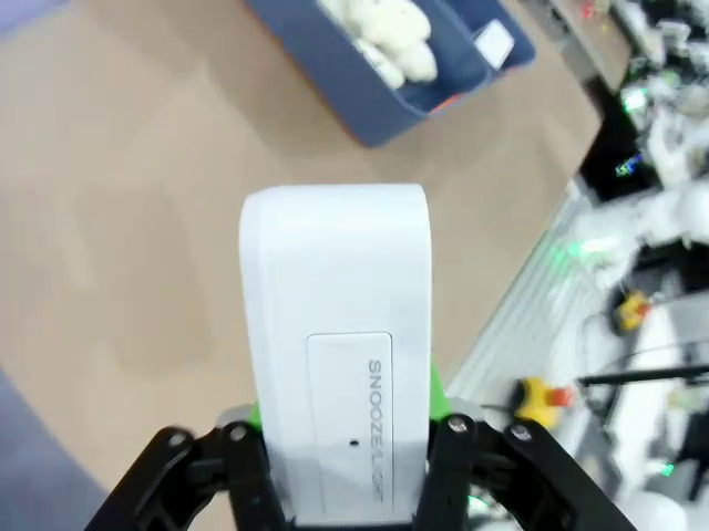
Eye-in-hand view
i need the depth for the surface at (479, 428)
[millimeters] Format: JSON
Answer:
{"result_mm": 104}
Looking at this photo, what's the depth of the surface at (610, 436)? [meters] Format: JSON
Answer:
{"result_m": 0.730}
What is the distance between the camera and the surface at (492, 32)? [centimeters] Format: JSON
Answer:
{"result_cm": 50.4}
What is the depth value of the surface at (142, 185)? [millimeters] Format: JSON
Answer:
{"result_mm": 317}
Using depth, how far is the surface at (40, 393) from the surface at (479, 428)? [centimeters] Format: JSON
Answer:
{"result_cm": 33.0}
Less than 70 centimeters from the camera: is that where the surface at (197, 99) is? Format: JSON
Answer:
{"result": true}
